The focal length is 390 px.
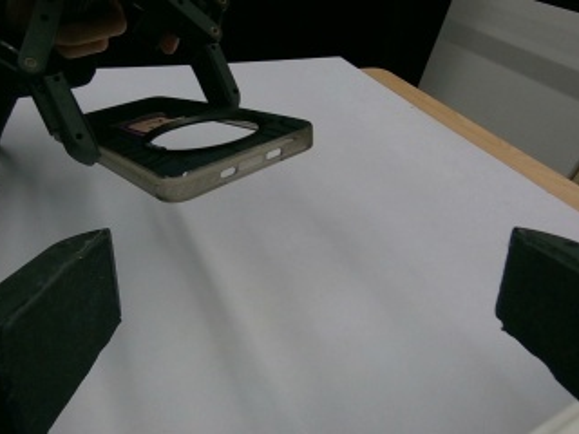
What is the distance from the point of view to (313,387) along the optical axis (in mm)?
221

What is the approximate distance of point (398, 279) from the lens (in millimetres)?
296

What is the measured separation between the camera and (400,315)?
0.883 feet

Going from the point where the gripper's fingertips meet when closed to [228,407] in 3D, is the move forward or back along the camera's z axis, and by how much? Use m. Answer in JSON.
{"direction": "forward", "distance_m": 0.093}

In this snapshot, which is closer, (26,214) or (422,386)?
(422,386)

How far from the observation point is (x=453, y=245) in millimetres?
335

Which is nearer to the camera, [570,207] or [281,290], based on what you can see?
[281,290]

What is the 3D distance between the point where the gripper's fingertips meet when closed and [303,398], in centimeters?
13.9

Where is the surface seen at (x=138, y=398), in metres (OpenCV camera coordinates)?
(-0.079, 0.095, 0.201)

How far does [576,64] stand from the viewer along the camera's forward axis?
50.79 inches

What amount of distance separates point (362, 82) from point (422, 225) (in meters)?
0.34

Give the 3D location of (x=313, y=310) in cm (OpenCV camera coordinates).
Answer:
(1.6, 6.2, 26.3)

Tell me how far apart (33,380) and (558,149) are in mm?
1671

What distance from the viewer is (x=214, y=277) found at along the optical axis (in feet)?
0.89

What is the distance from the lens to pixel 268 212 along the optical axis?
33.7 cm

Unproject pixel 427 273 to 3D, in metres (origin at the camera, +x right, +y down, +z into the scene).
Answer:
(0.105, 0.043, 0.304)

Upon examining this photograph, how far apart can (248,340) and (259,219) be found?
115 millimetres

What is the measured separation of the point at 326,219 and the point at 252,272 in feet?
0.29

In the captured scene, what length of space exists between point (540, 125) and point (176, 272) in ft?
5.05

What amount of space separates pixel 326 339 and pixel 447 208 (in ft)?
0.65

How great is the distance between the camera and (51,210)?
0.981ft

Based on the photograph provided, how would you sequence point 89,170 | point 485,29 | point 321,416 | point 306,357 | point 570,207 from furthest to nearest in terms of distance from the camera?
1. point 485,29
2. point 570,207
3. point 89,170
4. point 306,357
5. point 321,416

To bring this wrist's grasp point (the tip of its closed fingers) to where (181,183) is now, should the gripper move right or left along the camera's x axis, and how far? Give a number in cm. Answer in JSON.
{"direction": "left", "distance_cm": 4.3}

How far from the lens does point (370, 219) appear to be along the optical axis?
346 mm

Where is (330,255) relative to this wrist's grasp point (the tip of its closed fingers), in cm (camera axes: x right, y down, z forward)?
(2.8, 2.4, 19.2)

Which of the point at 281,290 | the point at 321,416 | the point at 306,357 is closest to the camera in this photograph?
the point at 321,416

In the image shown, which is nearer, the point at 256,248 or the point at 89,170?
the point at 256,248
